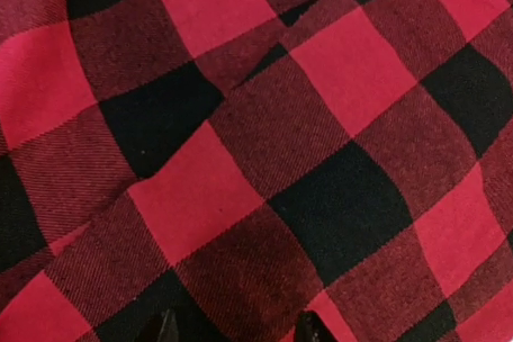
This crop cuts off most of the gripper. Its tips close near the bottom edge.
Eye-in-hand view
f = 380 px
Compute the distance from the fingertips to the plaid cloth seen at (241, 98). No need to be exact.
It measures 77 millimetres.
